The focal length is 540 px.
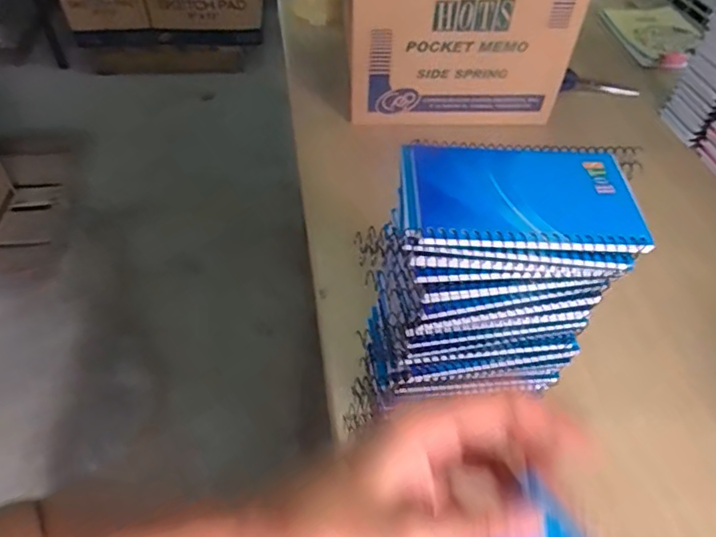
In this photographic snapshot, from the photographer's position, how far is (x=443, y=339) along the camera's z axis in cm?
36.8

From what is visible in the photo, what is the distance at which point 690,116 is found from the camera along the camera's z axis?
85.6 cm

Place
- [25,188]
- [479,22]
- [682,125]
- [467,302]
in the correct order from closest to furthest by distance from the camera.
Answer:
[467,302] < [479,22] < [682,125] < [25,188]

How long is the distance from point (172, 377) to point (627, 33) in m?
1.539

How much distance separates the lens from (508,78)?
812mm

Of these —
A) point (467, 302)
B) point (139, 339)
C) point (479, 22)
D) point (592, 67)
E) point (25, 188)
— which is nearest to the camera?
point (467, 302)

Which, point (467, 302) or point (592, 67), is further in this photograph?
point (592, 67)

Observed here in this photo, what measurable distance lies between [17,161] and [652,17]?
2277 millimetres

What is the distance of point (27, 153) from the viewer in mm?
2231

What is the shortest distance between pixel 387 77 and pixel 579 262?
1.848ft

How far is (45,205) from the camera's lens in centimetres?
211.6

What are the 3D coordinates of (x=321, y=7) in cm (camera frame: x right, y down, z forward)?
(-7.6, -54.9, 112.4)

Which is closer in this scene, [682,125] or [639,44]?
[682,125]

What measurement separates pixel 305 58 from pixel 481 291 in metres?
0.967

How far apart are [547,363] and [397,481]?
236 mm

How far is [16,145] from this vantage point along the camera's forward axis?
7.405ft

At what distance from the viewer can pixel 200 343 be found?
1754mm

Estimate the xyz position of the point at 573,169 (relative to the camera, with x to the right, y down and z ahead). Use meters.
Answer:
(0.140, -0.065, 0.348)

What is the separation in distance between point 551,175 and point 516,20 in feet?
1.643

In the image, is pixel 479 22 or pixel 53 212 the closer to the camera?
pixel 479 22

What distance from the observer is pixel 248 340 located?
1.794 m

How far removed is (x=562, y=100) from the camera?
35.33 inches

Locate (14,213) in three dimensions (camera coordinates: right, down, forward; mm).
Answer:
(-1315, -211, 2048)
